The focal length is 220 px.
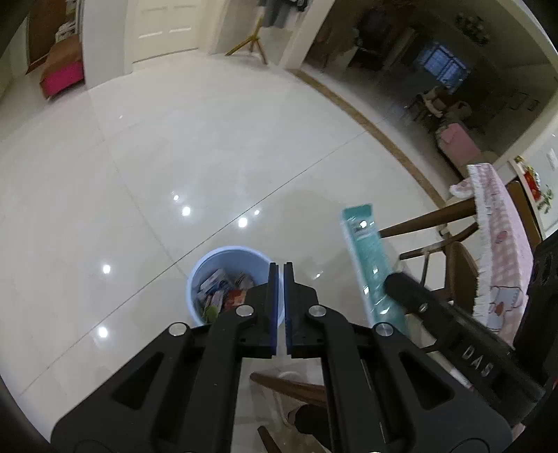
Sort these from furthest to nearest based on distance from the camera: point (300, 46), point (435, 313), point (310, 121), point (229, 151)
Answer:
point (300, 46) > point (310, 121) > point (229, 151) > point (435, 313)

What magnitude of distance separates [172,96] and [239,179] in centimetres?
81.8

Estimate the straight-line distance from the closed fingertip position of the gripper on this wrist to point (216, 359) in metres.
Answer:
0.080

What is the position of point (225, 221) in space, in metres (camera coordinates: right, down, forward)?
(-0.220, 0.018, 0.830)

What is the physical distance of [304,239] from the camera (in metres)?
0.918

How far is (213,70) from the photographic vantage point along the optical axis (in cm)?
141.3

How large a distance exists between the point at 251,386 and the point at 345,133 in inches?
65.20

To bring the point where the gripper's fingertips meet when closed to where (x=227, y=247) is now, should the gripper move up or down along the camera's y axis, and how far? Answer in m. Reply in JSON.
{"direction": "down", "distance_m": 0.042}

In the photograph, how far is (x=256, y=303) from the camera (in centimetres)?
8.9

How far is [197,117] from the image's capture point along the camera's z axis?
42.13 inches

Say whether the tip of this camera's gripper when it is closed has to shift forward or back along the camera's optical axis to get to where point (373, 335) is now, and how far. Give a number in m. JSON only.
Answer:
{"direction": "back", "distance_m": 0.065}

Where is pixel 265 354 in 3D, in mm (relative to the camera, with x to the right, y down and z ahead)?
(-6, 50, 66)

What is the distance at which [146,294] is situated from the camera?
1.931ft

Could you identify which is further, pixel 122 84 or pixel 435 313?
pixel 122 84

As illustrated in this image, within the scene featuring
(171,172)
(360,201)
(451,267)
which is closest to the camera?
(451,267)

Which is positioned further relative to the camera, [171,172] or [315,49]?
[315,49]

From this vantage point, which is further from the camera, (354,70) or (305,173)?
(354,70)

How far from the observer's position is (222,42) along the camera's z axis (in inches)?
61.07

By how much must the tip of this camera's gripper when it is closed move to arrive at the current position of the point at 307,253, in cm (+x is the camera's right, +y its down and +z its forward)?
(10.8, 12.0, 76.0)

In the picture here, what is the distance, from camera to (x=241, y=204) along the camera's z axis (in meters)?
0.894

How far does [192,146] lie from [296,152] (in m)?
0.574

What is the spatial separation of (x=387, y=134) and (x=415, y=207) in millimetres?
886

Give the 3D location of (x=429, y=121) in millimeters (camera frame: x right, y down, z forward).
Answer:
(2541, -1627, 2784)

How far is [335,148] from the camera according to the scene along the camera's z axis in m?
1.357

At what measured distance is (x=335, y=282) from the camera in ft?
2.852

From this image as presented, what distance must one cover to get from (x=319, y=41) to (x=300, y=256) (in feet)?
7.724

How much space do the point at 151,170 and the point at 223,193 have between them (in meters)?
0.354
